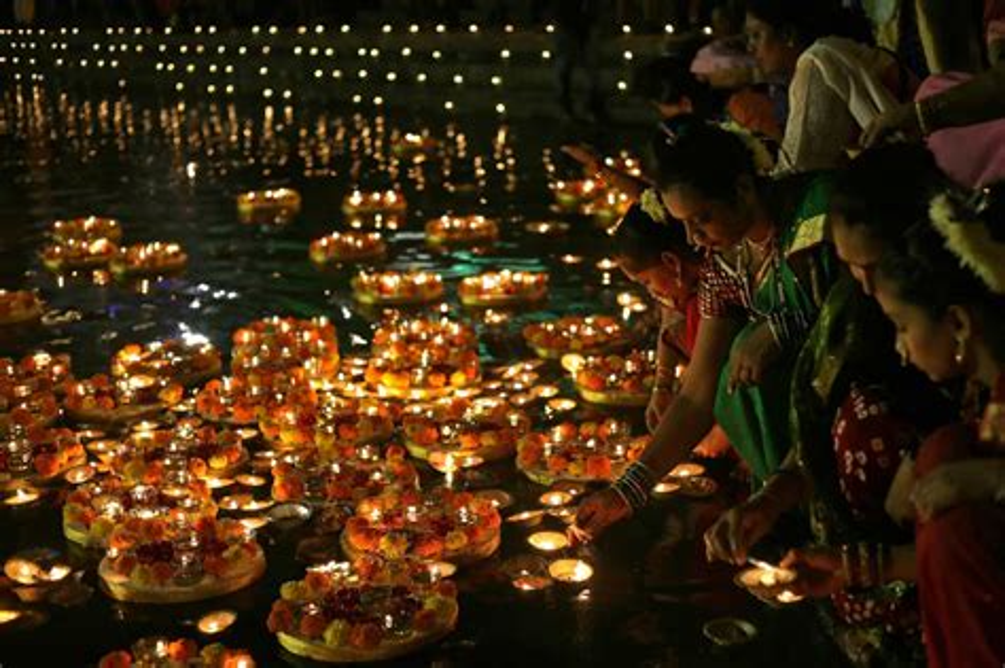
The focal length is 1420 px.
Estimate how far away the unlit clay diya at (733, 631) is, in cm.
395.3
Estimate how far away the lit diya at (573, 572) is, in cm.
441.8
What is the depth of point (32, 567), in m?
4.570
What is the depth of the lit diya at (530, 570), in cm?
444.5
